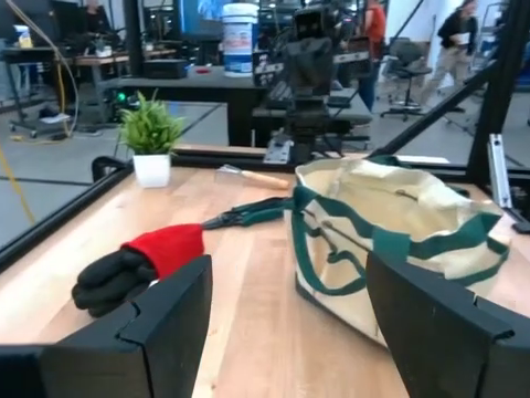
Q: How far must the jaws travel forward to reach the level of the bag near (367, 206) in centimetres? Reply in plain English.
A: 28.4 cm forward.
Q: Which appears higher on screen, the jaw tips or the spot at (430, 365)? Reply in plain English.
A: In the frame, the jaw tips appear higher than the spot at (430, 365).
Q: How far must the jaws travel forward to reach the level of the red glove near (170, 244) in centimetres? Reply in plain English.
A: 26.7 cm forward.
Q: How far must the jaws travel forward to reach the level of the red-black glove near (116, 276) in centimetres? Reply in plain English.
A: 21.6 cm forward.
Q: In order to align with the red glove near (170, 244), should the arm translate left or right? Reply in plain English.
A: I'd say left.
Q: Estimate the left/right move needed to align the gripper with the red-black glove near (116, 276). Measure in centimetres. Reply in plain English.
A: Something like 14.9 cm to the left.
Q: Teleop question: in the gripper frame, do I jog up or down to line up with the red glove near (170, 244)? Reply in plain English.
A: You'd move down.
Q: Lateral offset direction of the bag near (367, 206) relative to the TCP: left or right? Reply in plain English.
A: Hmm, right.
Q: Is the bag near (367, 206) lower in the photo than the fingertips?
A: No.
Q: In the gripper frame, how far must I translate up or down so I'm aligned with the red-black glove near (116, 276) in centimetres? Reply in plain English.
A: 13.8 cm down in the tool frame.
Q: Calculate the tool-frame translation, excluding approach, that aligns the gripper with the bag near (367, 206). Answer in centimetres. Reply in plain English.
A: Move the gripper 11.7 cm to the right and 8.7 cm down.
